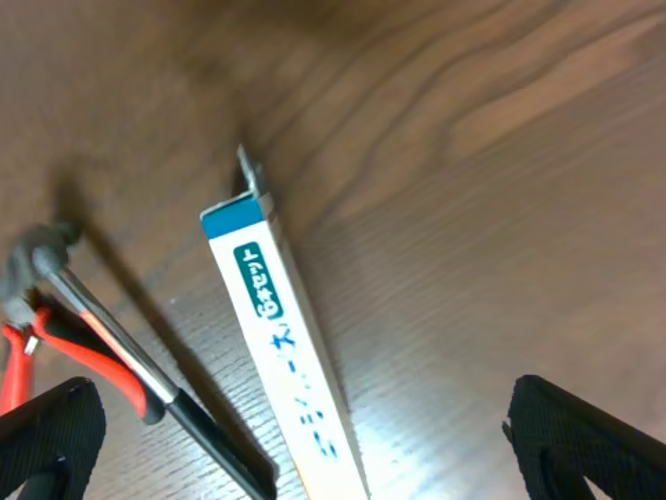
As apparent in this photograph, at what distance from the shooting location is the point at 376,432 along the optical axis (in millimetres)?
247

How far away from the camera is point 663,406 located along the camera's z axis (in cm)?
25.8

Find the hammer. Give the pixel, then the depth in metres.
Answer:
[122, 349], 0.206 metres

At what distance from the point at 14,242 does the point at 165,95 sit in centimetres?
10.8

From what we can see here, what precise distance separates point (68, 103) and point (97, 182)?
0.040m

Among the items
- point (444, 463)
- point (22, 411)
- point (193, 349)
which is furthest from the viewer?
point (444, 463)

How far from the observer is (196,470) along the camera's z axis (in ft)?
0.792

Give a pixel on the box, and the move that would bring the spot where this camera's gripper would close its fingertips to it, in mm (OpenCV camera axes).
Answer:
(280, 349), offset (-12, 2, 71)

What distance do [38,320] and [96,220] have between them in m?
0.059

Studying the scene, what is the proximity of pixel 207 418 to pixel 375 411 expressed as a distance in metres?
0.089

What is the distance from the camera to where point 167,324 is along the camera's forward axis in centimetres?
22.8

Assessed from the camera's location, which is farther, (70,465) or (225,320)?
(225,320)

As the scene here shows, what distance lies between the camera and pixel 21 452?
2.62 inches

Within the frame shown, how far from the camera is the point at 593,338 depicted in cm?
24.9

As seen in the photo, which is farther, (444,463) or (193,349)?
(444,463)

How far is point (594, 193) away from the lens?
9.34 inches

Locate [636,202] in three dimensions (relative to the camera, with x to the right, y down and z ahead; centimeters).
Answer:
(15.3, -2.4, 24.0)

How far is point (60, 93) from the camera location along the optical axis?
0.678 feet

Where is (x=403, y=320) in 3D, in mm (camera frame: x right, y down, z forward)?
(36, 36, 238)
